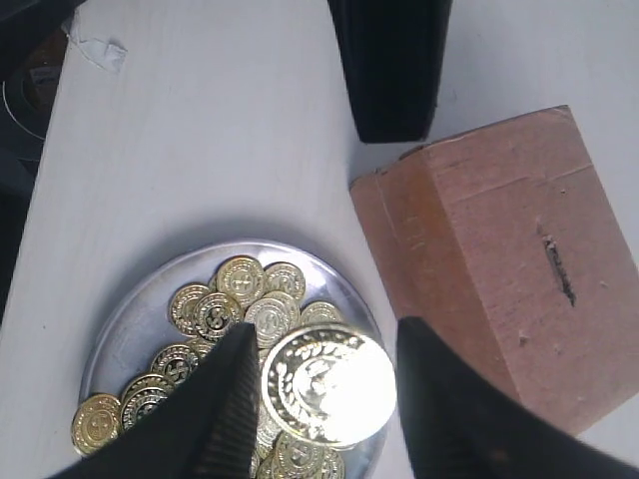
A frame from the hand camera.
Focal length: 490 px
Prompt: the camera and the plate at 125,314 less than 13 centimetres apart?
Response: No.

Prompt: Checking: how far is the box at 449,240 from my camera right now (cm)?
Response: About 29.7 centimetres.

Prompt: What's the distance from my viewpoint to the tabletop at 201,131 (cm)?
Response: About 35.8 centimetres.

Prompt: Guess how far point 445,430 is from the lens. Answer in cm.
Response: About 8.1 centimetres.

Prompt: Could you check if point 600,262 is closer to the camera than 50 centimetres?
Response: Yes.

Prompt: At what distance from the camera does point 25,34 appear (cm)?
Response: About 33.1 centimetres.

